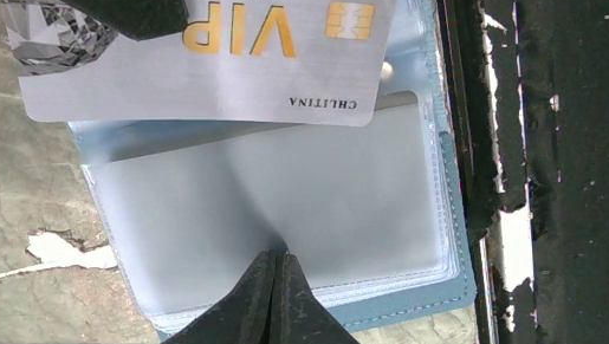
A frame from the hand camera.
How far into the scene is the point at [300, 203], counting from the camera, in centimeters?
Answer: 14.4 cm
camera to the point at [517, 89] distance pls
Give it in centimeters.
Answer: 15.2 cm
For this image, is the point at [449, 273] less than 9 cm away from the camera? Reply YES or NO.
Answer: NO
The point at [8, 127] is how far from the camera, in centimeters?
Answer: 14.4 cm
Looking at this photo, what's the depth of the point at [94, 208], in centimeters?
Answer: 15.3 cm
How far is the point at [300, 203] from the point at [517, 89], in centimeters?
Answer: 7.2 cm
